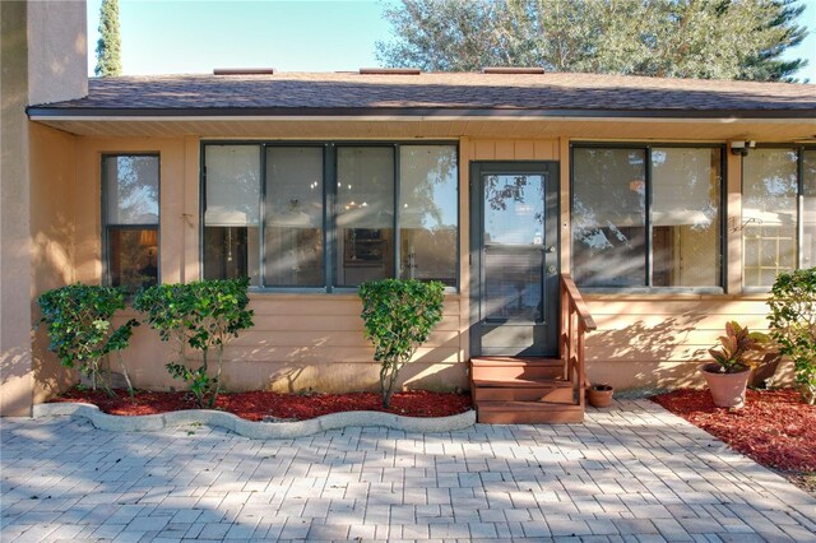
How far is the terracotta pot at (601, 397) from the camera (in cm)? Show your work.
Edges: (585, 393), (613, 393)
Actual span ≈ 26.7 cm
Span in pixels = 613 − 585 = 28 px
Focal length ≈ 540 px
Depth = focal length × actual span / span in pixels = 540 × 26.7 / 28 = 514.9 cm
